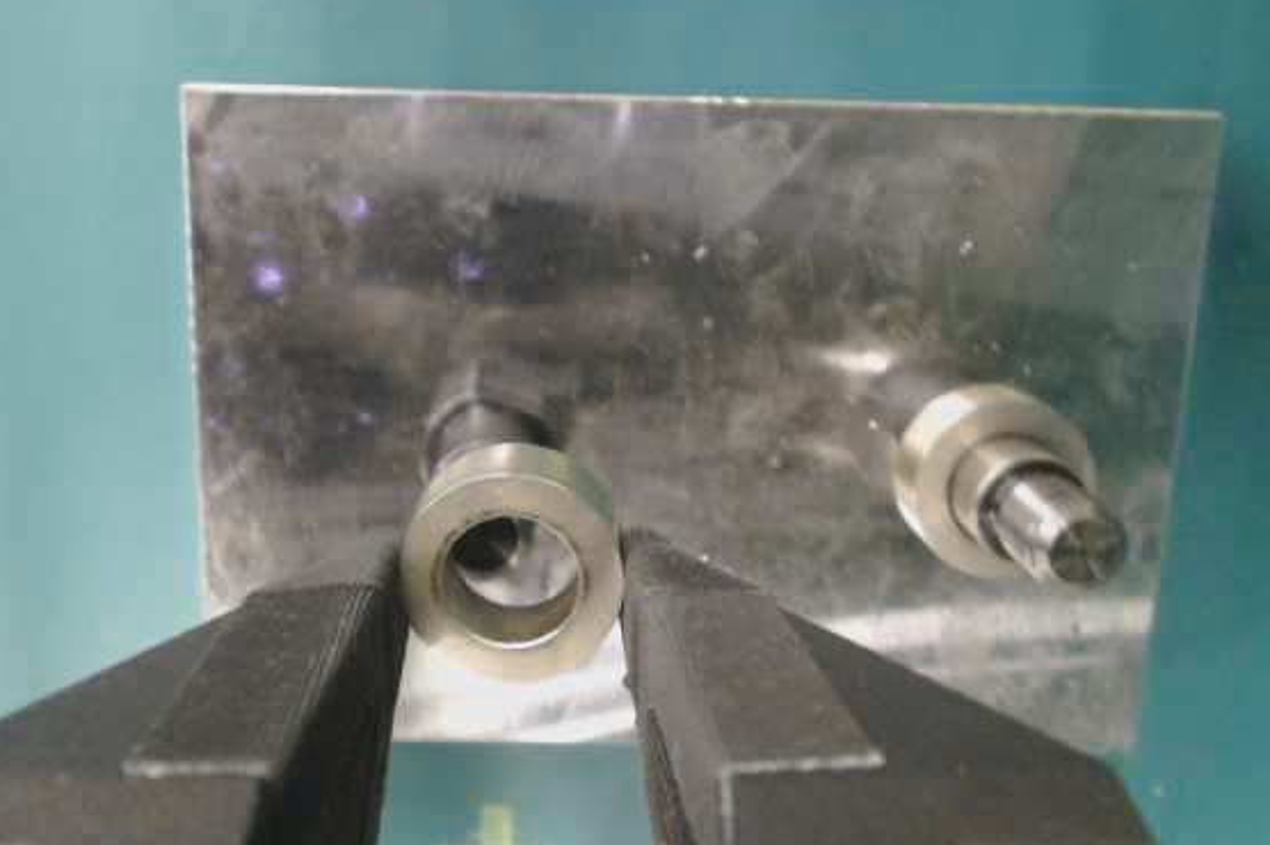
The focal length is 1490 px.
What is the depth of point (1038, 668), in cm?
23.2
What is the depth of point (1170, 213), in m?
0.213
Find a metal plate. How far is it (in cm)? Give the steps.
Position in the image: (709, 270)
Edges: (200, 398), (1175, 431)
Apparent size = √((1175 - 200)² + (431 - 398)²) = 976 px
Real size ≈ 14.5 cm
Depth = focal length × real size / apparent size = 1490 × 14.5 / 976 = 22.1 cm
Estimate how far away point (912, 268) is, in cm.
21.4
